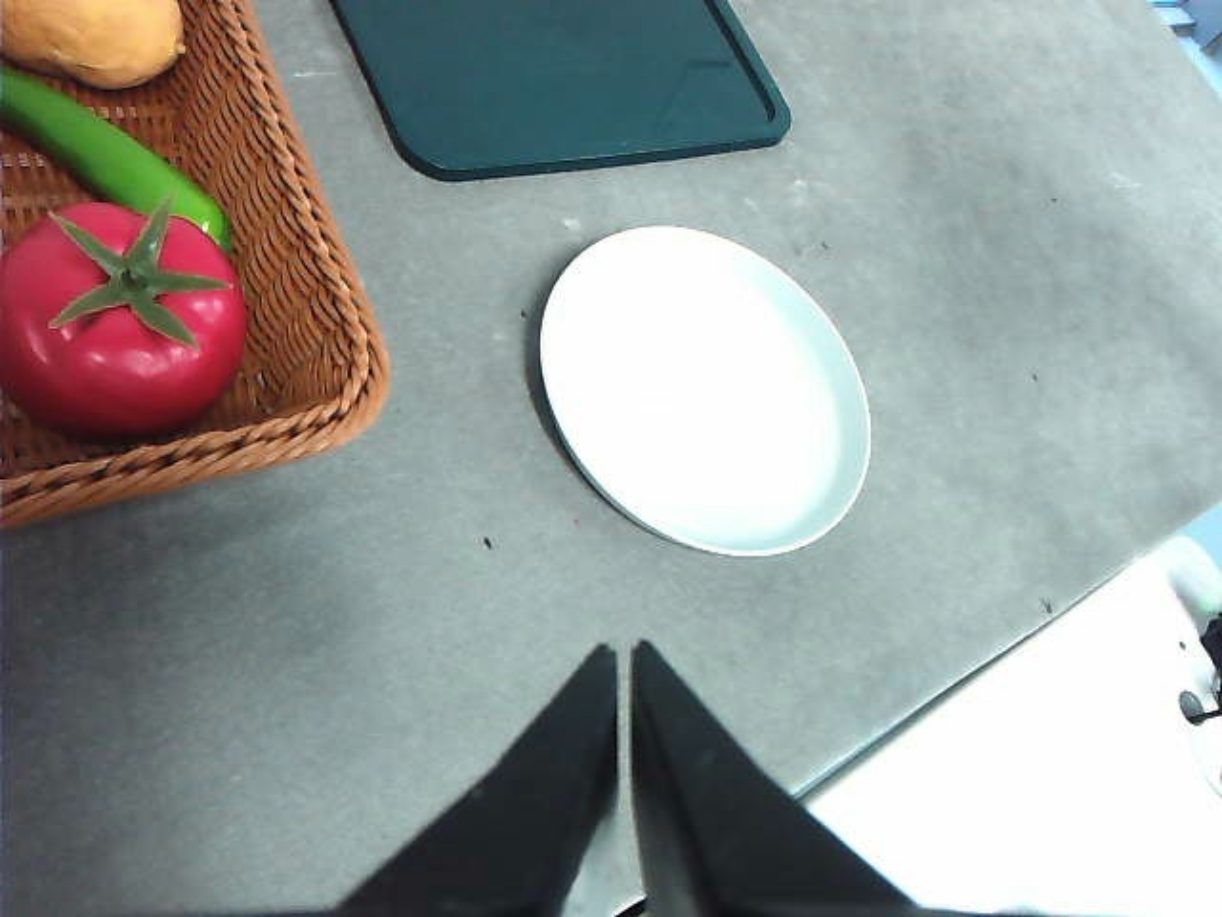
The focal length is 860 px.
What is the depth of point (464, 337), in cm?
41.2
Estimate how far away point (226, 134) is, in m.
0.36
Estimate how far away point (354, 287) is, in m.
0.33
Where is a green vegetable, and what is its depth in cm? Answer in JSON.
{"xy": [115, 157], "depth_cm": 33.2}
